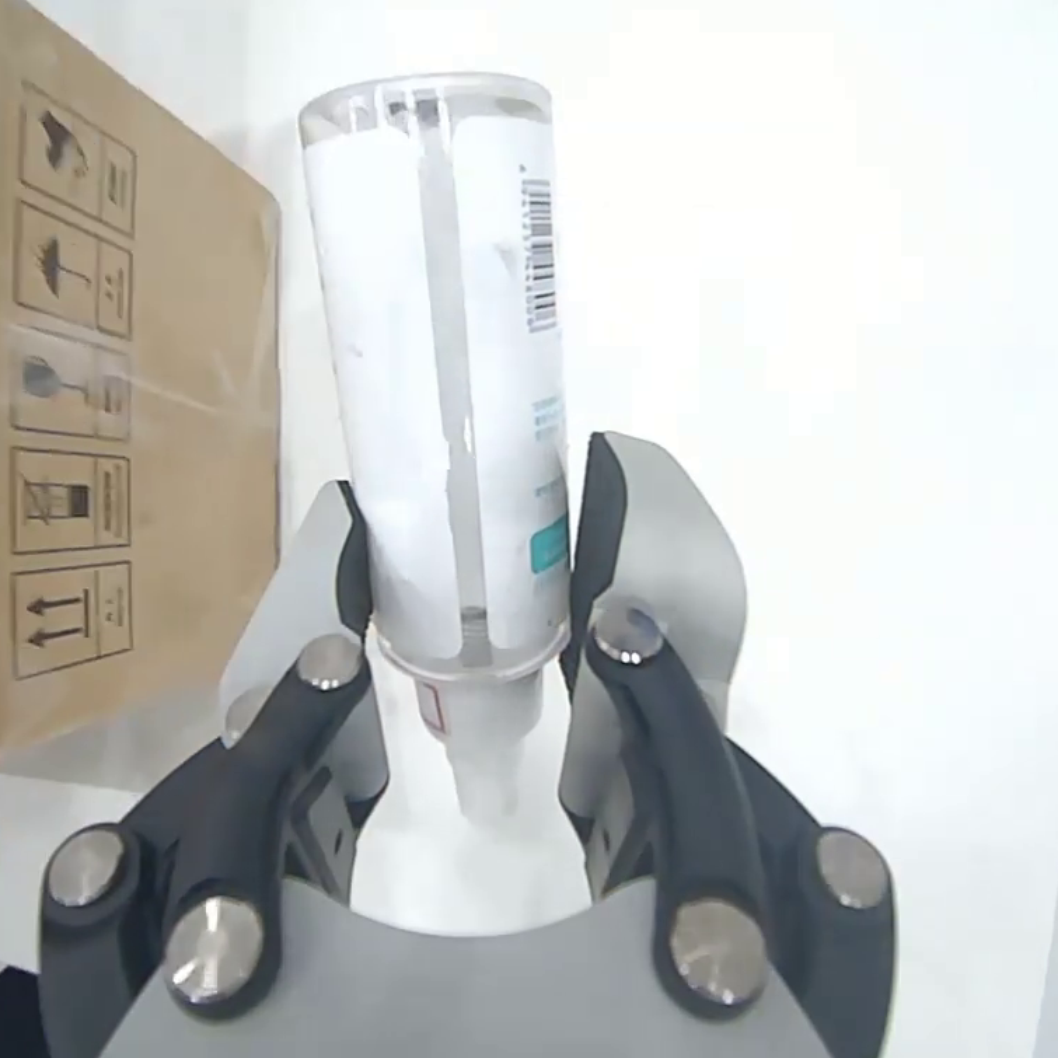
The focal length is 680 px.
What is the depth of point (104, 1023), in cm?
5.8
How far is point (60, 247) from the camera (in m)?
0.218
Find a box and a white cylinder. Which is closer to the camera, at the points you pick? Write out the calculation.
Box: pixel (55, 481), depth ≈ 21.8 cm
White cylinder: pixel (429, 178), depth ≈ 8.5 cm
Depths: 8.5 < 21.8
Closer: white cylinder
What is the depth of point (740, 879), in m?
0.063
